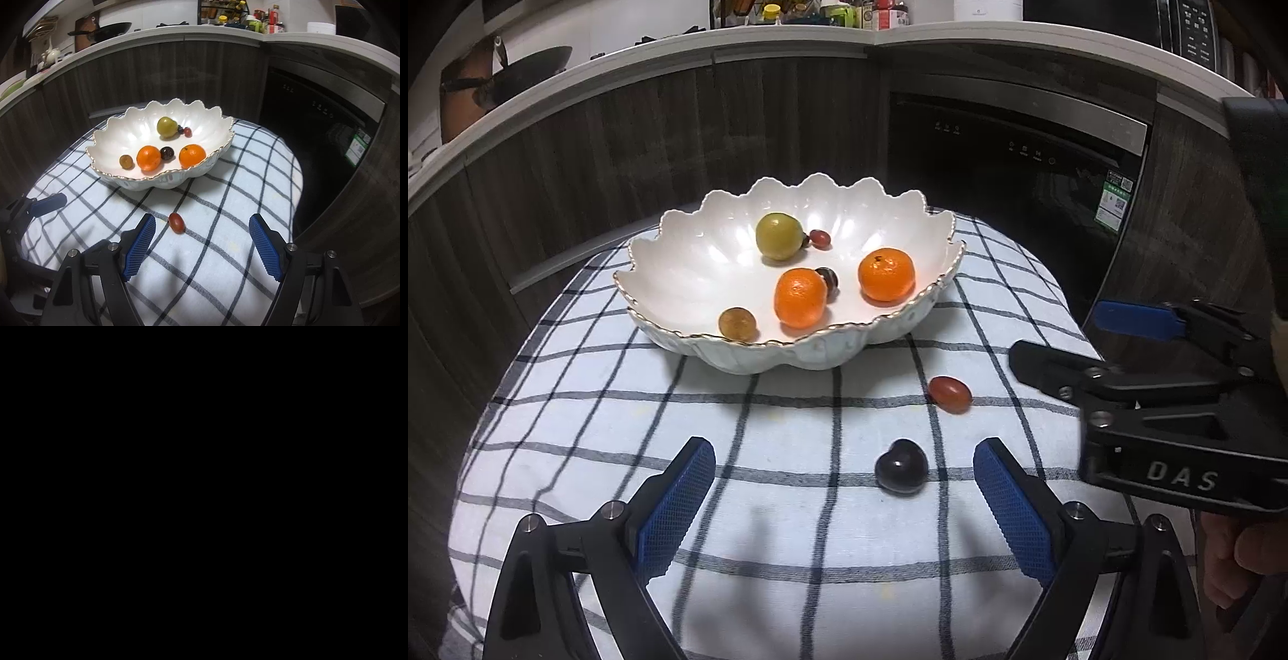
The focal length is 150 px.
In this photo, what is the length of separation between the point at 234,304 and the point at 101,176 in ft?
0.787

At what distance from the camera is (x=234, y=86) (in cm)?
67.6

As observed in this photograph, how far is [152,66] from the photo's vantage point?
0.567m

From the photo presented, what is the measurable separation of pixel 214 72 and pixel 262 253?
75.1cm

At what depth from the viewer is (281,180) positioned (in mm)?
254

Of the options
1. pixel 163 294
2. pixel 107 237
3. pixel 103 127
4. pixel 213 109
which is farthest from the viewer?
pixel 103 127

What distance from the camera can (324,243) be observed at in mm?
312

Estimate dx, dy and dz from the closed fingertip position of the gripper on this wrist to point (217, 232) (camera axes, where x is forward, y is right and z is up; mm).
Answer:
(57, 18, -40)

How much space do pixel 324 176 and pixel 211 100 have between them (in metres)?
0.618

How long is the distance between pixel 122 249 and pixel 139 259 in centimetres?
1.5

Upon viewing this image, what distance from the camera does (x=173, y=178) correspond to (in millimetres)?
188

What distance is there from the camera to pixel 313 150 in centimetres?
39.1

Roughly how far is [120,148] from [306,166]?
21.74 inches

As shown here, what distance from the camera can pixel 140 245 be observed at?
0.084 metres

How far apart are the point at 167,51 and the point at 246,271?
2.590ft

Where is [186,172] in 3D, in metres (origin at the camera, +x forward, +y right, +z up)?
(0.191, -0.020, 0.001)

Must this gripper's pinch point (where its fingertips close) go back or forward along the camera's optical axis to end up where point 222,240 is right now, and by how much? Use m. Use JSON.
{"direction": "forward", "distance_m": 0.050}

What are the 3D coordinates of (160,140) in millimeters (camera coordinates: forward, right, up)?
(336, -95, 73)

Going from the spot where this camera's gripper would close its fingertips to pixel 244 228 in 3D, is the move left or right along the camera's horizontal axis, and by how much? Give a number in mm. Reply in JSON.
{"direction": "right", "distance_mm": 55}

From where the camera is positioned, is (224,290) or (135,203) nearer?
(224,290)

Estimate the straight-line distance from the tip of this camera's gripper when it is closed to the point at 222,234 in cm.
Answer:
7.3

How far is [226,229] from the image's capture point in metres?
0.189

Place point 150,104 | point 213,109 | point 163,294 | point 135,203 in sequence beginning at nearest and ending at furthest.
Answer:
point 163,294
point 135,203
point 213,109
point 150,104

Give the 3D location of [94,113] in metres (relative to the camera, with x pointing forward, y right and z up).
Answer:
(0.681, -0.626, 0.343)

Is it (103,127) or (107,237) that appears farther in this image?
(103,127)

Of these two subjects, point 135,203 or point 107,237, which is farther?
point 135,203

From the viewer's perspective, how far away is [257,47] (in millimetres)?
518
